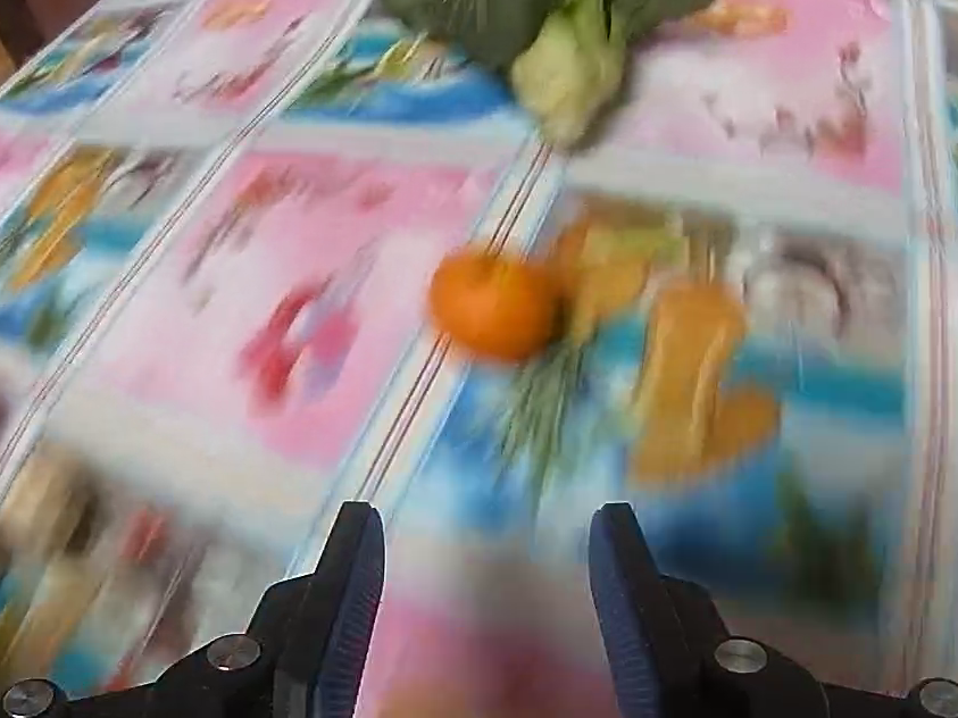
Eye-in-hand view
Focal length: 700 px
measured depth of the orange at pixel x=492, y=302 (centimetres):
17.6
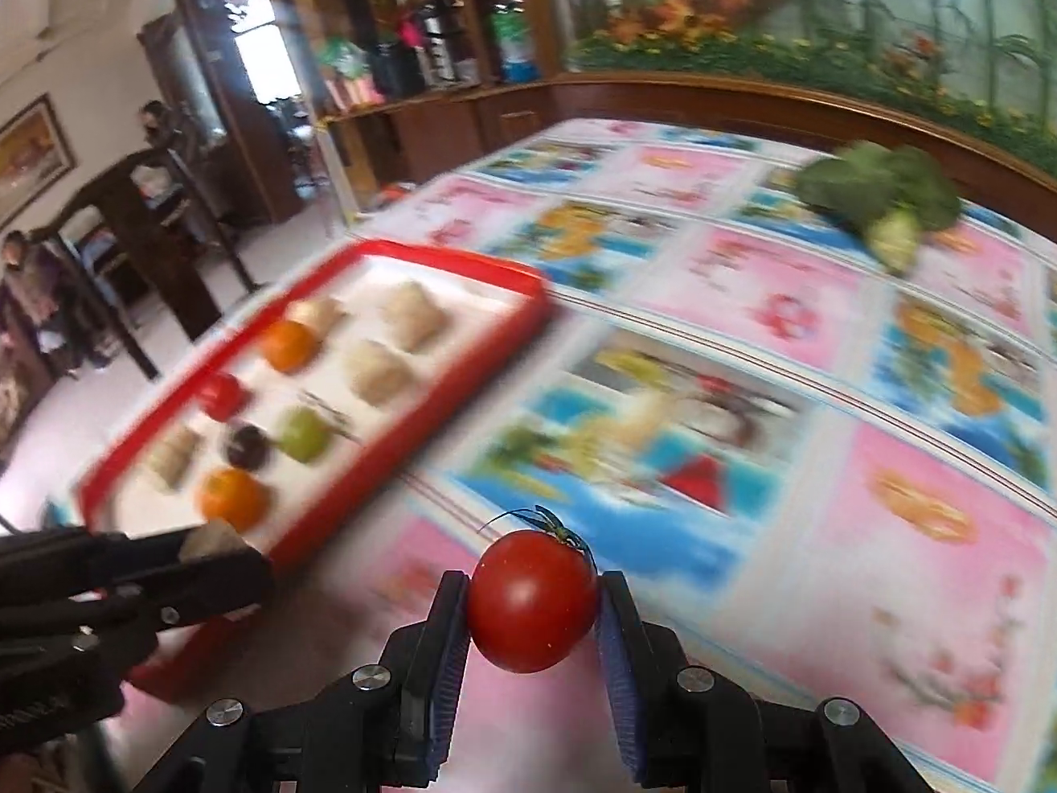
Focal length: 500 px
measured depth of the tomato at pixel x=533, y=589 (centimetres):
10.3
